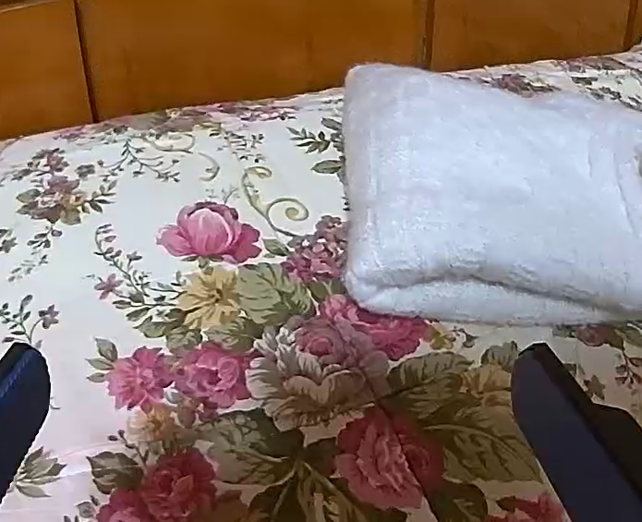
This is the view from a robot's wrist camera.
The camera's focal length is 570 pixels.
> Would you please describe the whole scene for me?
A folded, fluffy white textile rests on a cream fabric printed with pink flowers, green leaves and curling stems. Brown wooden panels run along the back, and two dark gripper fingers reach in from the left and right edges.
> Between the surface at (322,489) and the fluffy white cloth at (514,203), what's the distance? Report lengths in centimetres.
17.4 centimeters.
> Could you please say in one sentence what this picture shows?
The picture shows a folded white fluffy textile lying on a floral-patterned cover in front of wooden panels, with two dark gripper fingers at the sides.
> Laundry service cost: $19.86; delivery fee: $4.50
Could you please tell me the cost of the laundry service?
It is $19.86.
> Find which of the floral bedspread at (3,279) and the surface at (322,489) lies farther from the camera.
The floral bedspread at (3,279).
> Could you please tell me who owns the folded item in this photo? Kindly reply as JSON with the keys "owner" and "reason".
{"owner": null, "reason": "The photo does not show who owns the folded item, so I cannot tell."}
